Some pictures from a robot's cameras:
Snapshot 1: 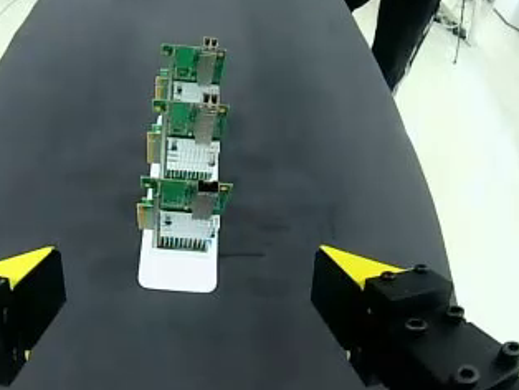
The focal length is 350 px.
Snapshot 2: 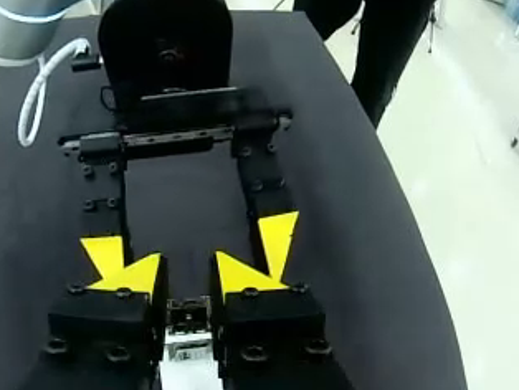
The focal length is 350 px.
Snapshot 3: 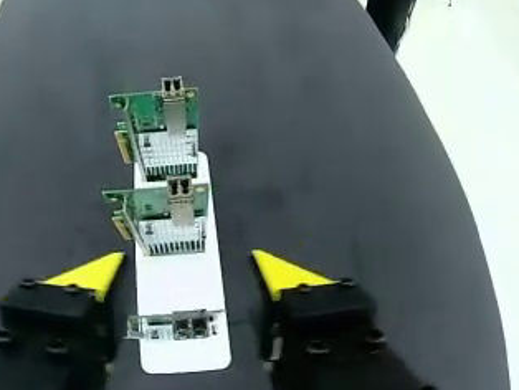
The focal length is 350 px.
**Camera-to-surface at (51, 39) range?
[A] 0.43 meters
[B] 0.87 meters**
A

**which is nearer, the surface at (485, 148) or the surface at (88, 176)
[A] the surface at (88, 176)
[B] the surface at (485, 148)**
A

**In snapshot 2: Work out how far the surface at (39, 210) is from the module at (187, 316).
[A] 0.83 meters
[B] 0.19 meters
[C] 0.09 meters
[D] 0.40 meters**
D

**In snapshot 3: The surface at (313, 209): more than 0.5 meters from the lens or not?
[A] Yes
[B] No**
B

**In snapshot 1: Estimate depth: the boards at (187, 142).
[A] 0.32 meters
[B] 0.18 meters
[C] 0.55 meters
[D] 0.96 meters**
A

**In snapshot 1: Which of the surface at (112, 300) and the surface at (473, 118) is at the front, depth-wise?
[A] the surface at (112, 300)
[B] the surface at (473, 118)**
A

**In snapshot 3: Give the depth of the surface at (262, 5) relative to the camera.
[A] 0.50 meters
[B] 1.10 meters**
A

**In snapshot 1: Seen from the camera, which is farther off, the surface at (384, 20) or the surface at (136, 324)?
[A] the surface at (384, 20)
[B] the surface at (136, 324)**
A

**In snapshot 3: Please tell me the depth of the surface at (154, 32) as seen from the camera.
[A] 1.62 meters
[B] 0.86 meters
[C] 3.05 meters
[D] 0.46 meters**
D

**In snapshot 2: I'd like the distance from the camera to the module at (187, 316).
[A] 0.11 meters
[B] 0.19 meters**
A

